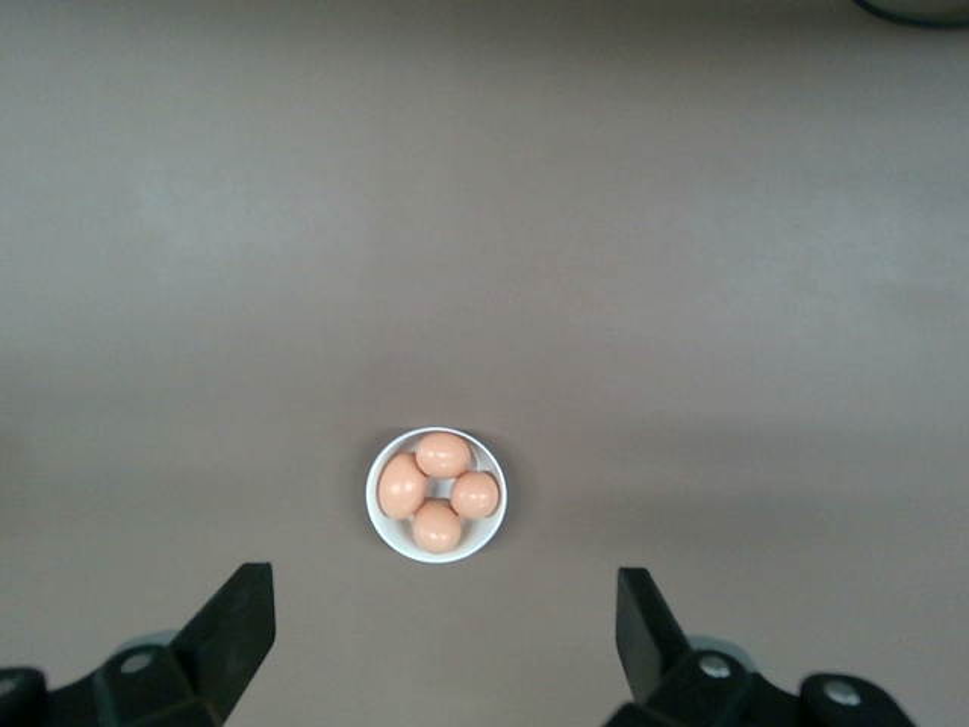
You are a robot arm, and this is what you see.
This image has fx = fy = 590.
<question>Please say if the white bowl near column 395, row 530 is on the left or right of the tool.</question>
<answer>left</answer>
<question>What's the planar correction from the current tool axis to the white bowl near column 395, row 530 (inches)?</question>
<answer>2.6 to the left, 4.9 down</answer>
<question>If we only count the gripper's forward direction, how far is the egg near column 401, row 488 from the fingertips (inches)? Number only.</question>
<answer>13.0</answer>
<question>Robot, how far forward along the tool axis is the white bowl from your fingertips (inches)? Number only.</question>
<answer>13.3</answer>
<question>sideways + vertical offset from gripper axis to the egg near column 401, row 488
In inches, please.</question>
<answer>2.4 to the left, 3.3 down</answer>
